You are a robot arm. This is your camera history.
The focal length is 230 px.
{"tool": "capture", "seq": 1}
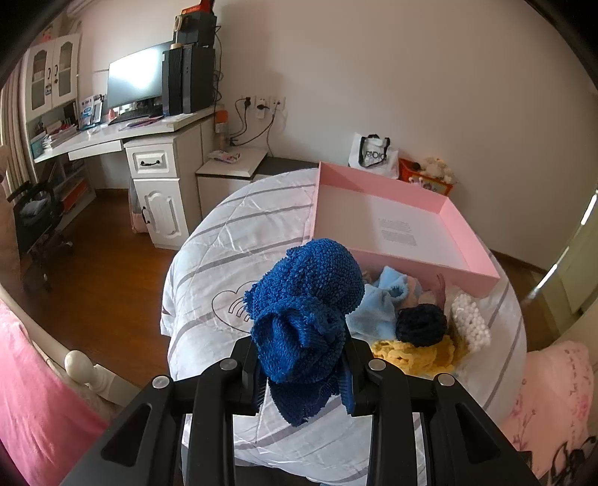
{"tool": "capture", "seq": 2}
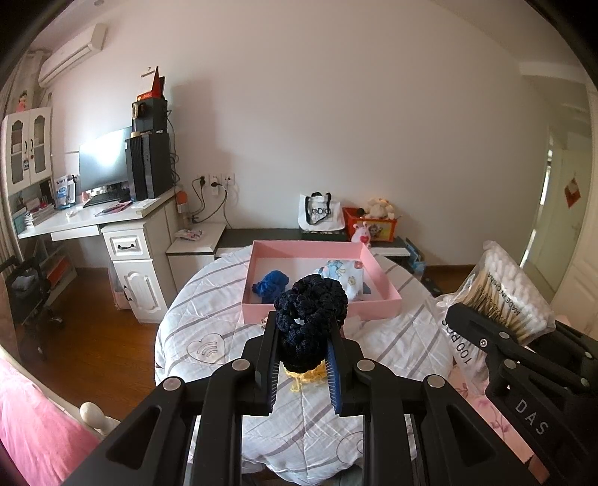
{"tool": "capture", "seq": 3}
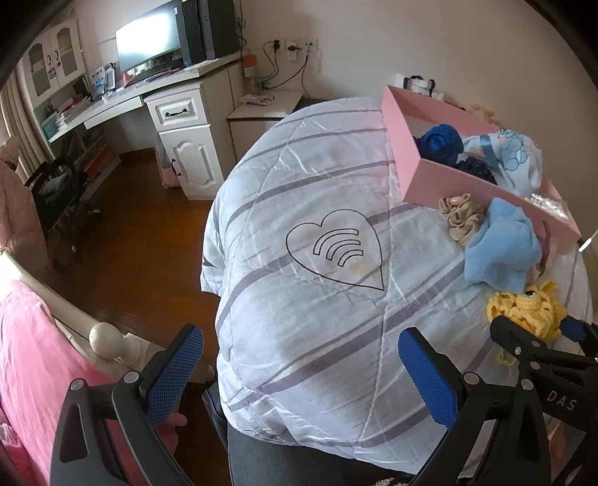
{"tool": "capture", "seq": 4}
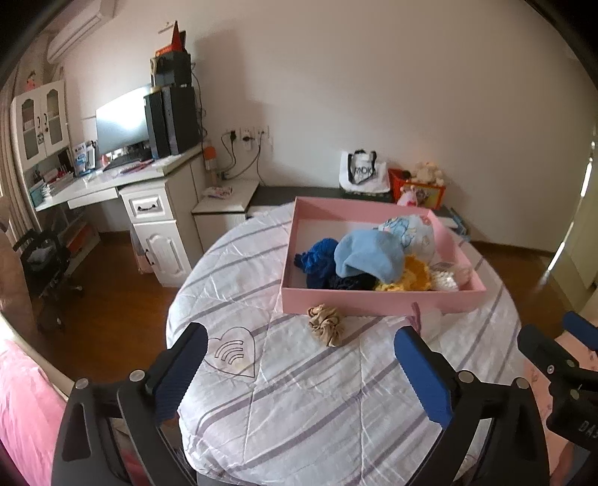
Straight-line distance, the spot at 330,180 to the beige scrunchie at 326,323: 131.6 centimetres.
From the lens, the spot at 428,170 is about 117.7 centimetres away.
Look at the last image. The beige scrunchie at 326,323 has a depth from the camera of 25.8 centimetres.
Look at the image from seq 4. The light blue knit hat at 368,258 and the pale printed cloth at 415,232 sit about 11.2 centimetres from each other.
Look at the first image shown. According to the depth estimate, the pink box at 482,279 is 25.0 centimetres from the camera.
